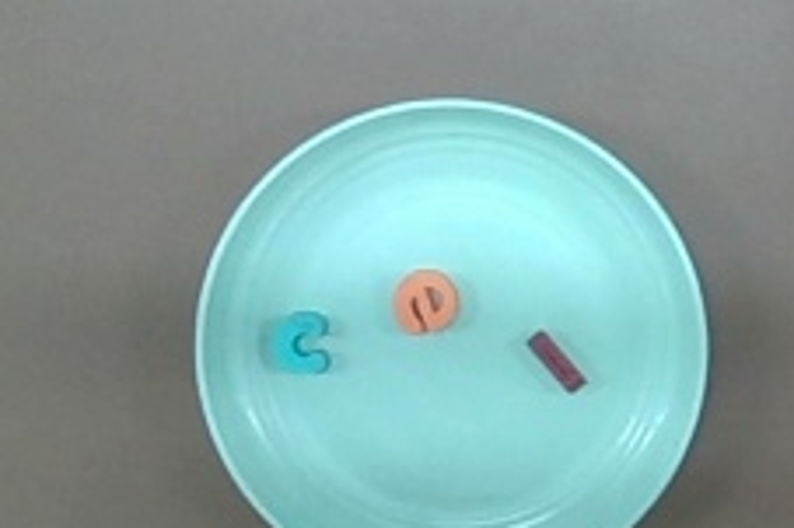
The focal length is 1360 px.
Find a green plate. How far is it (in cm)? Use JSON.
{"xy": [435, 466], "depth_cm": 55.0}
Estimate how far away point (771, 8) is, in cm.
54.3
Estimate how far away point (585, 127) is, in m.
0.545
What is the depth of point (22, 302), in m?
0.544
